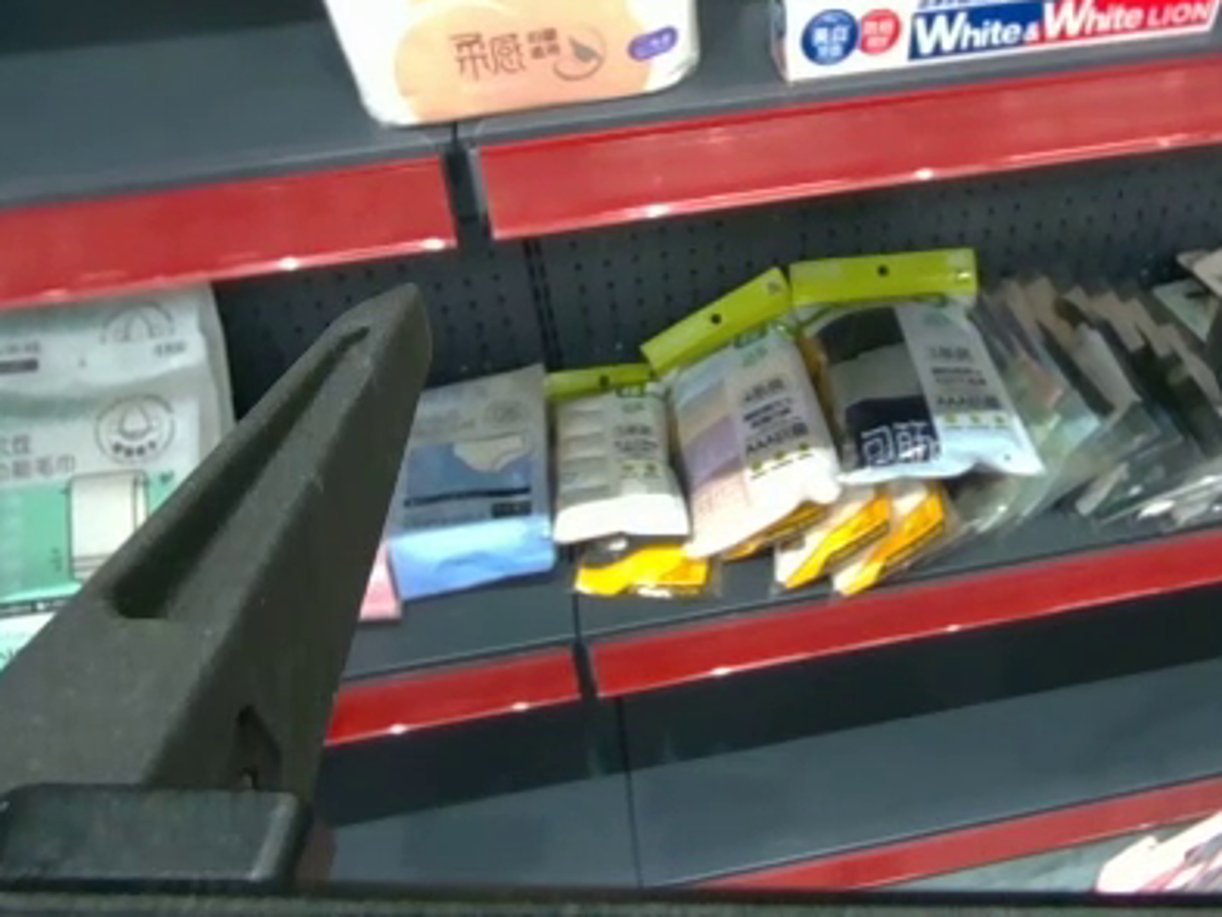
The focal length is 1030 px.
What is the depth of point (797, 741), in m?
1.076
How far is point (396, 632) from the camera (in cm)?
74.7
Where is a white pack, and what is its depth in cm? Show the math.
Pixel: (607, 408)
Edge pixels: (556, 457), (670, 450)
Span in pixels = sqrt((670 - 556)^2 + (457 - 450)^2) = 114 px
True span ≈ 9.0 cm
Depth = focal length * true span / span in pixels = 1030 * 9.0 / 114 = 81.3 cm
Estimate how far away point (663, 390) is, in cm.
86.8
